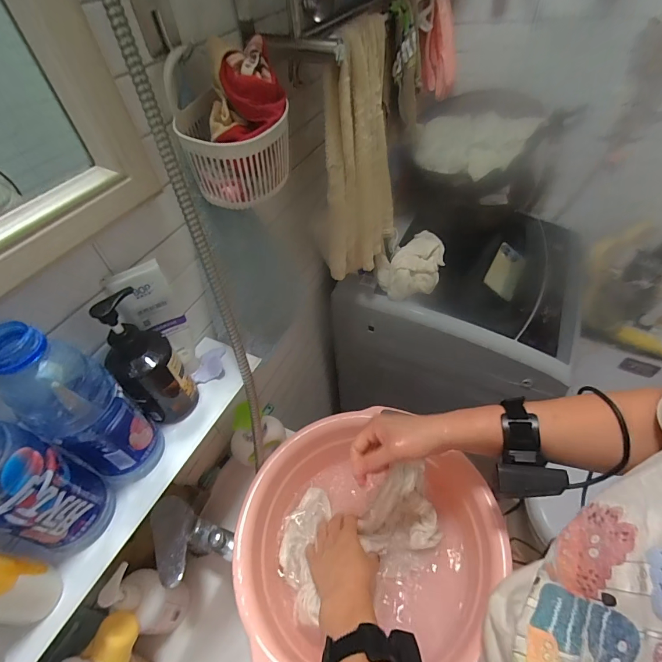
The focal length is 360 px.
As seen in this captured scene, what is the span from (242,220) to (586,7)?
75.9 centimetres

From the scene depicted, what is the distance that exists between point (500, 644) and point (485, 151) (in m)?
0.788

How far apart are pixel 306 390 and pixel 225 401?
50.8cm

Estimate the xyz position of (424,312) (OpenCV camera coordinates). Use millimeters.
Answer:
(189, -37, 734)

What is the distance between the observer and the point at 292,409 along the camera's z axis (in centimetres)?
93.9

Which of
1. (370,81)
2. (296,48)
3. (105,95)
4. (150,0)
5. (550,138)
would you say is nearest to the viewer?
(105,95)

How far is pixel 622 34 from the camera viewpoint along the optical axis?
2.227 feet

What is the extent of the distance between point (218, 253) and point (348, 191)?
0.223 m

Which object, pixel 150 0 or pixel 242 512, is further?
pixel 242 512

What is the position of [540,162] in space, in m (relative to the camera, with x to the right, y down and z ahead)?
(0.497, -0.399, 0.862)

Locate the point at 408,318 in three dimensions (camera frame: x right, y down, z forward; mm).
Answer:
(160, -26, 751)

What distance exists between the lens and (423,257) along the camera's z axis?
2.429ft

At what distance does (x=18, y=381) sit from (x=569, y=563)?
1.473 ft

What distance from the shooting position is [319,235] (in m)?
0.738

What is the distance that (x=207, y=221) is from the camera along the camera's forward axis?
45.3cm

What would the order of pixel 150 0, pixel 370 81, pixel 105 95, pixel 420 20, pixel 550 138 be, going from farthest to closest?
pixel 550 138 → pixel 420 20 → pixel 370 81 → pixel 150 0 → pixel 105 95

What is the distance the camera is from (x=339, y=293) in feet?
2.509

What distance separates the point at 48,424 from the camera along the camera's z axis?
11.73 inches

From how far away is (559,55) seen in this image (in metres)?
0.709

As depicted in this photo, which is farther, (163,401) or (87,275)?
(163,401)

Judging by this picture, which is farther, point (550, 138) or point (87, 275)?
point (550, 138)

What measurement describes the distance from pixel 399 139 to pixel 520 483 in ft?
1.998

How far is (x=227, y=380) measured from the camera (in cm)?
47.9
